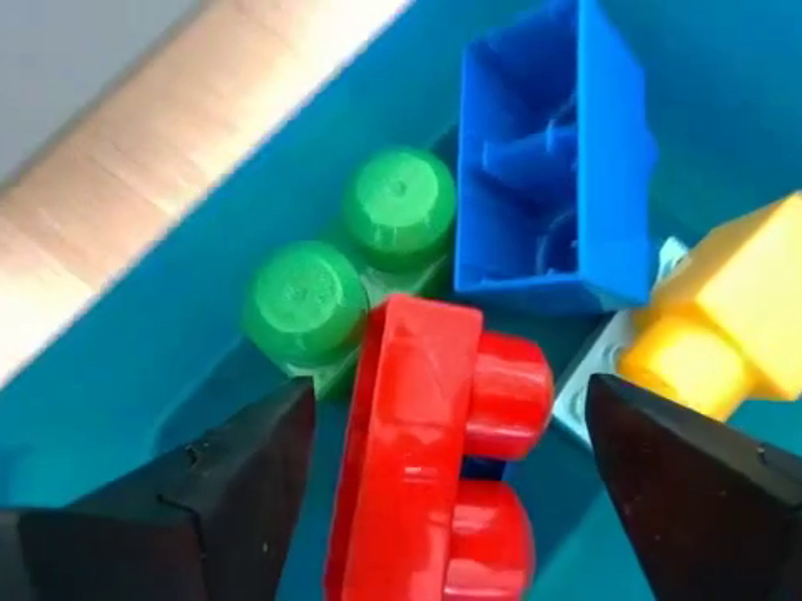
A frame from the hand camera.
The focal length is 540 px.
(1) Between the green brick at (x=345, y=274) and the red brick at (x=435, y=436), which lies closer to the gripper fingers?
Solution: red brick
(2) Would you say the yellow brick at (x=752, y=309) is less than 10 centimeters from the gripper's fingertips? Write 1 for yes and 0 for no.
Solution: 1
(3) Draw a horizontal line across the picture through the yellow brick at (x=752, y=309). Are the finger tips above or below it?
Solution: below
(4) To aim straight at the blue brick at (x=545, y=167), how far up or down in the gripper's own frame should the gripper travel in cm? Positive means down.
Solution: -4.2
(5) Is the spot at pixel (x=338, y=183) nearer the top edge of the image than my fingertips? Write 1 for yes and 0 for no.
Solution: 1
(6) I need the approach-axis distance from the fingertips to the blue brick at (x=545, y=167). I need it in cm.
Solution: 3.0
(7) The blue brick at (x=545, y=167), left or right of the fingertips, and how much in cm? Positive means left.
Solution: -2.4
